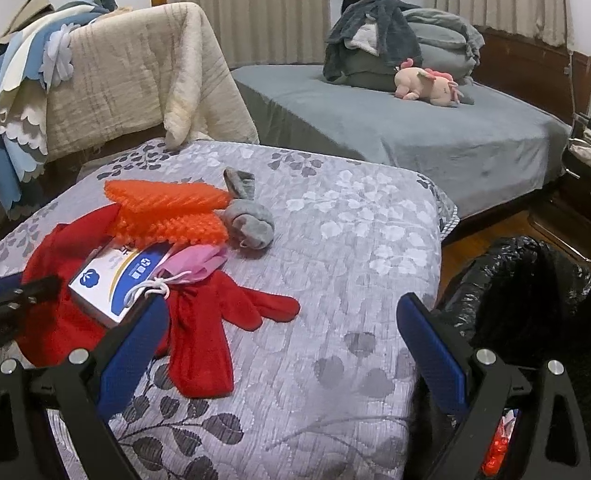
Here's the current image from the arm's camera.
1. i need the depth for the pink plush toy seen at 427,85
The pink plush toy seen at 427,85 appears at a camera distance of 985 millimeters.
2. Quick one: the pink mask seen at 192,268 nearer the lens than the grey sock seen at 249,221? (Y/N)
Y
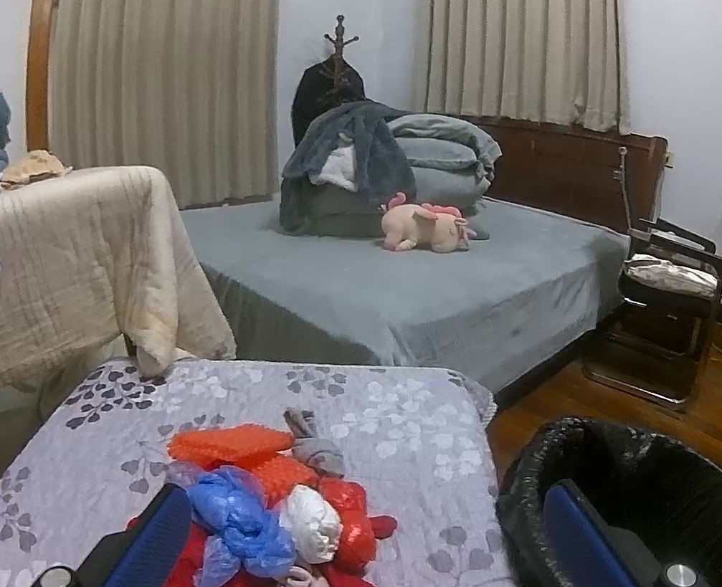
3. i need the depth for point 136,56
Point 136,56 appears at a camera distance of 2027 millimeters.
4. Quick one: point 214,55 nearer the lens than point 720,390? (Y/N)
N
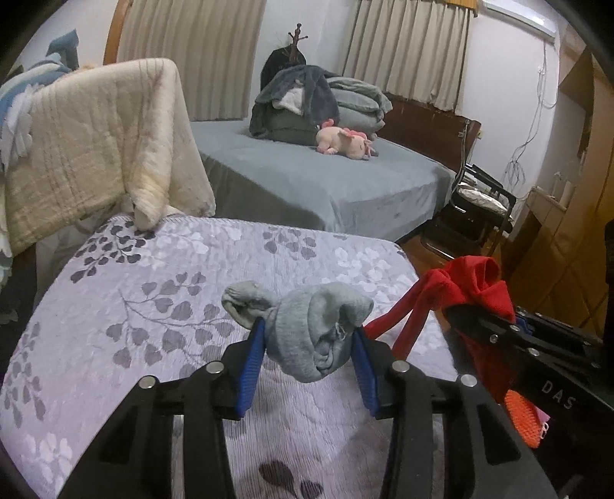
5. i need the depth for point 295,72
Point 295,72 appears at a camera distance of 1052 millimeters.
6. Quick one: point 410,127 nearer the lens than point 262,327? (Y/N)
N
